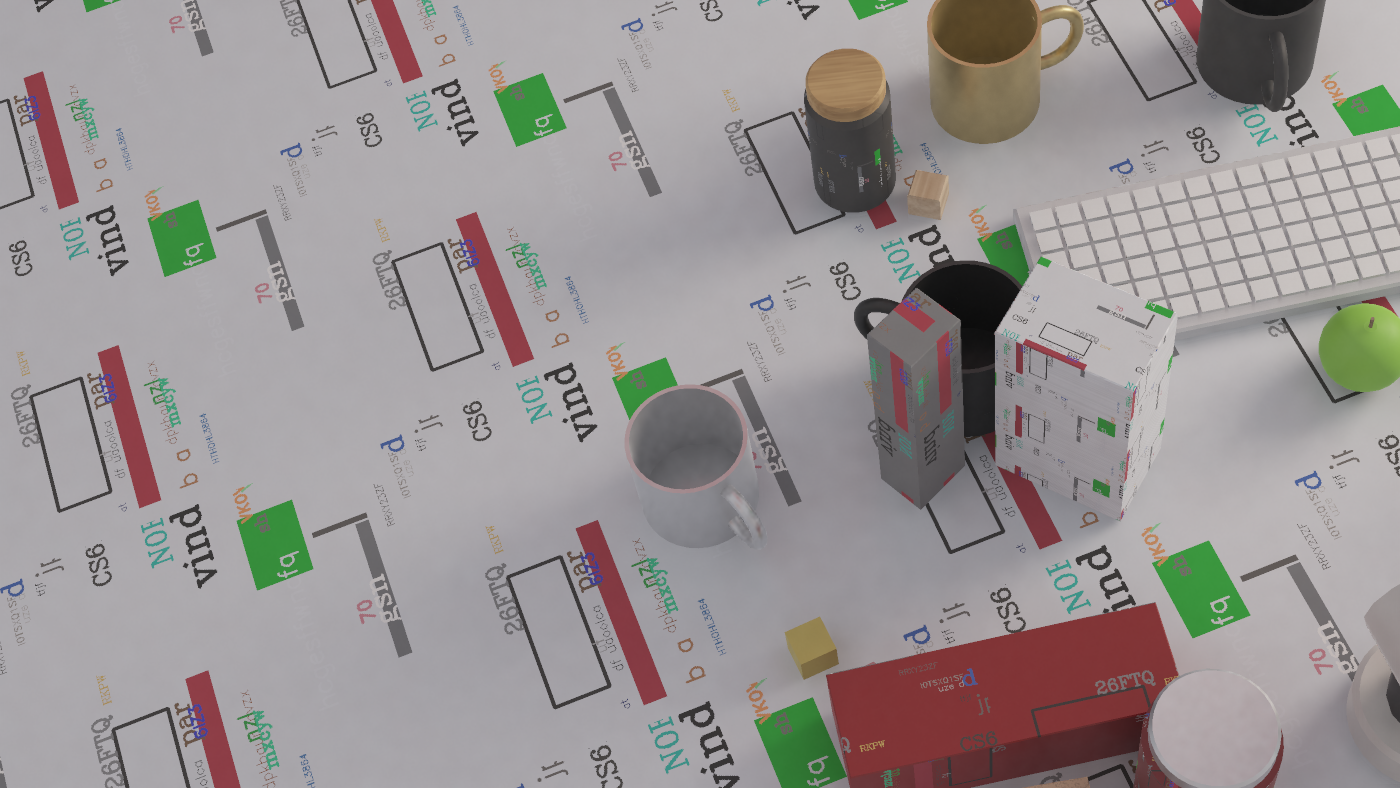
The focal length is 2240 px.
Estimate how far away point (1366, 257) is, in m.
1.566
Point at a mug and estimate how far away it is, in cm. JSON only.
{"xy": [994, 88], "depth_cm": 161.5}
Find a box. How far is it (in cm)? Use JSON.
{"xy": [918, 397], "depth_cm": 140.0}
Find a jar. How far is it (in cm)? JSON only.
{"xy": [850, 130], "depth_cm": 156.1}
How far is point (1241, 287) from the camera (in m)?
1.565
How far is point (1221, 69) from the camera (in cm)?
164.5
